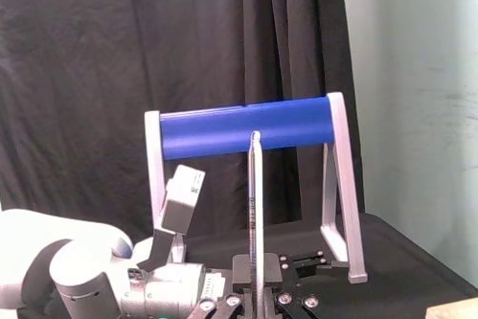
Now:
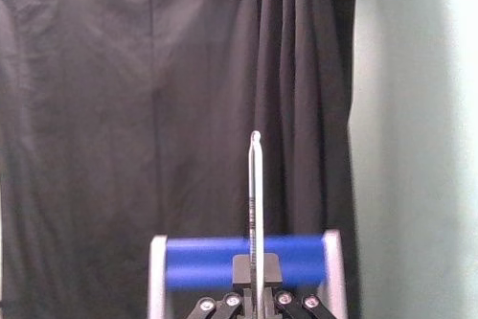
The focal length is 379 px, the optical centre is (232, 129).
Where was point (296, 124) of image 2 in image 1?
[289, 4]
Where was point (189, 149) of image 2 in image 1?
[177, 55]
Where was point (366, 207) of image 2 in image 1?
[364, 100]
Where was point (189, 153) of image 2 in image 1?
[177, 59]
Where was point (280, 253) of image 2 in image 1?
[283, 115]
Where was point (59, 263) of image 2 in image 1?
[58, 185]
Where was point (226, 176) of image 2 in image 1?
[218, 78]
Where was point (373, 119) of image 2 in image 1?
[369, 5]
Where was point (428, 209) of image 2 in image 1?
[430, 86]
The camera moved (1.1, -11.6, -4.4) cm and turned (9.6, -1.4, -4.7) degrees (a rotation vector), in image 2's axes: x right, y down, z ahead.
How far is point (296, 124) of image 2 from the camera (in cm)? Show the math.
Match in image 1: (289, 4)
Lens distortion: small
With the camera's turn undone = (289, 4) rotated by (-9.6, 1.4, 4.7) degrees = (303, 76)
Parallax in y = 76 - 124 = -48 px
Pixels from centre = 76 - 129 = -53 px
Depth = (focal length * move down - pixels from centre * move ahead) / parallax = (379 * (-11.6) - (-53) * (-4.4)) / (-48) = (-4396.4 - 233.2) / (-48) = -4629.6 / (-48) = 96.5 cm
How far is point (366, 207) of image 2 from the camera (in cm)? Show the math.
Match in image 1: (364, 100)
Lens distortion: small
With the camera's turn undone = (364, 100) rotated by (-9.6, 1.4, 4.7) degrees = (374, 175)
Parallax in y = 175 - 207 = -32 px
Pixels from centre = 175 - 129 = 46 px
Depth = (focal length * move down - pixels from centre * move ahead) / parallax = (379 * (-11.6) - 46 * (-4.4)) / (-32) = (-4396.4 - (-202.4)) / (-32) = -4194 / (-32) = 131.1 cm
